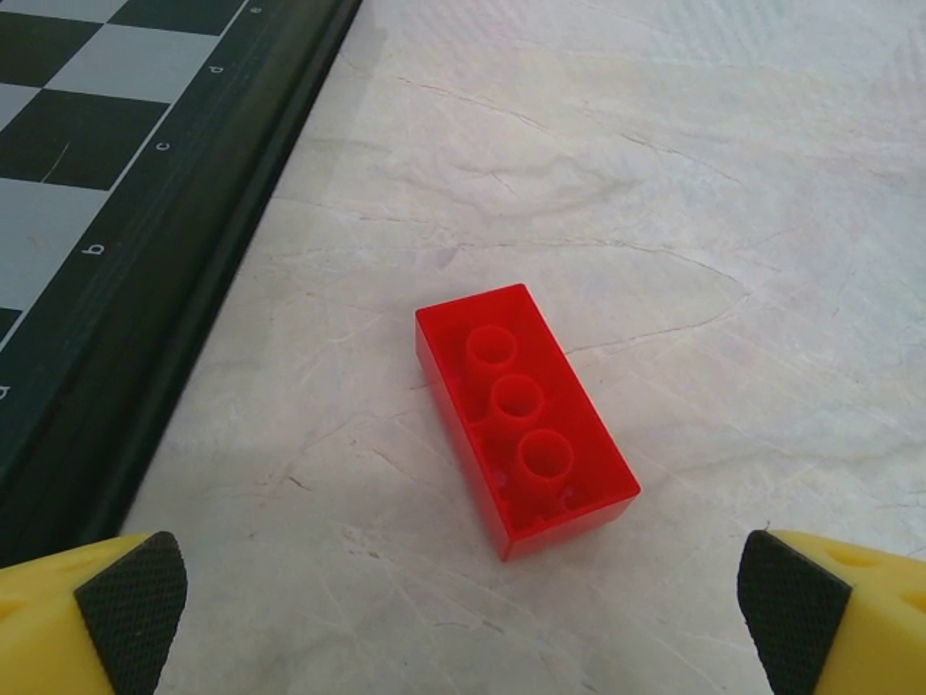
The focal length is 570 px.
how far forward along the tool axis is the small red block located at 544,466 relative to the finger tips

Something like 3.8 centimeters.

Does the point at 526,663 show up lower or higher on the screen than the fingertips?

The point at 526,663 is lower in the camera image.

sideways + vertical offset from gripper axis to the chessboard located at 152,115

Move the gripper 8.8 centimeters left and 6.2 centimeters up.

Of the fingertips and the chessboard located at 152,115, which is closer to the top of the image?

The chessboard located at 152,115 is nearer the top of the image than the fingertips.

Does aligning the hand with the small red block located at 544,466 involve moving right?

yes

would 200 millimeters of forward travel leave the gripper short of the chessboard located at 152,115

no

